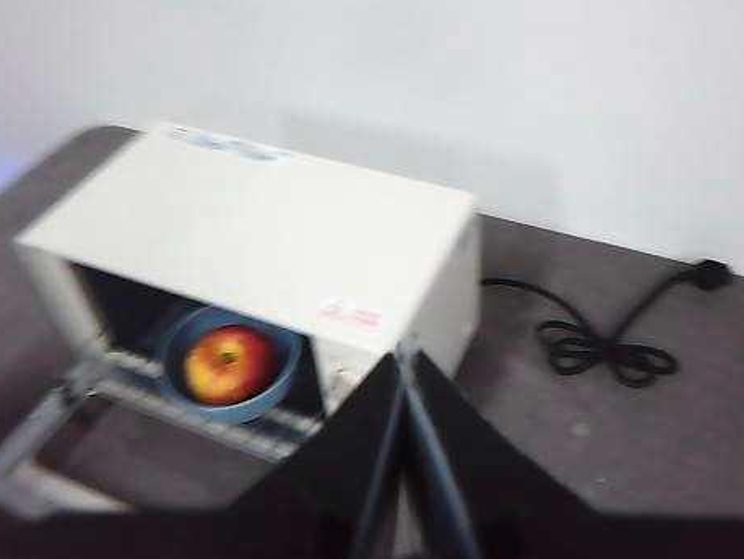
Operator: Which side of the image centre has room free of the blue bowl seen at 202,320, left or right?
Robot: Right
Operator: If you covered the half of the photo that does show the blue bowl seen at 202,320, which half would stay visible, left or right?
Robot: Right
